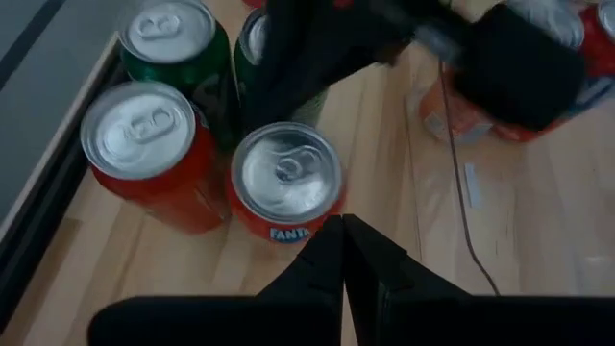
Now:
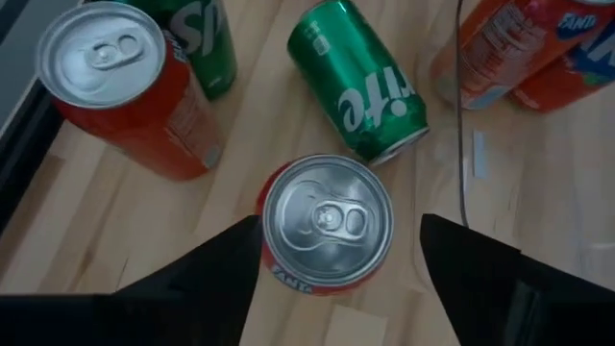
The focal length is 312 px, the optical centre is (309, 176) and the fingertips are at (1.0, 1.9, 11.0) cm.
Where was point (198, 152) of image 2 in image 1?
[216, 206]
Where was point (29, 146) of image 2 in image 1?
[49, 210]
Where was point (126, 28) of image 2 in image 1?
[159, 104]
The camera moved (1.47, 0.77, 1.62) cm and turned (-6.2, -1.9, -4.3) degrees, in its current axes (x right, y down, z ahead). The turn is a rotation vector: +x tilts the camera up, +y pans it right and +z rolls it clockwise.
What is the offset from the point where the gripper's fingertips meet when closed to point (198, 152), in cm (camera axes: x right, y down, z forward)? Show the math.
Match in image 1: (216, 206)
Lens distortion: small
With the camera's turn undone = (216, 206) rotated by (6.2, 1.9, 4.3) degrees = (227, 165)
Shift in x = 227 - 198 = 29 px
Pixels from centre = 227 - 309 = -82 px
Depth = (focal length * move right - pixels from centre * move ahead) / shift = (312 * 1.47 - (-82) * 1.62) / 29 = (458.64 - (-132.84)) / 29 = 591.48 / 29 = 20.4 cm
Right of the camera = (x - centre x) * depth / focal length = (198 - 309) * 20.4 / 312 = -7.3 cm
Down from the camera = (y - centre y) * depth / focal length = (152 - 176) * 20.4 / 312 = -1.6 cm
Offset = (right, down, depth) - fingertips = (-7.3, -1.6, 20.4) - (1.0, 1.9, 11.0) = (-8.3, -3.5, 9.4) cm
Would closing now pinch that exact spot? no
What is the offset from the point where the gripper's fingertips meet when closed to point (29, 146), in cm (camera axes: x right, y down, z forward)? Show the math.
Match in image 1: (49, 210)
Lens distortion: small
With the camera's turn undone = (49, 210) rotated by (6.2, 1.9, 4.3) degrees = (66, 157)
Shift in x = 66 - 29 = 37 px
Pixels from centre = 66 - 309 = -243 px
Depth = (focal length * move right - pixels from centre * move ahead) / shift = (312 * 1.47 - (-243) * 1.62) / 37 = (458.64 - (-393.66)) / 37 = 852.3 / 37 = 23.0 cm
Right of the camera ≈ -20.9 cm
Down from the camera ≈ -2.2 cm
Offset = (right, down, depth) - fingertips = (-20.9, -2.2, 23.0) - (1.0, 1.9, 11.0) = (-21.9, -4.1, 12.0) cm
Would closing now pinch that exact spot? no
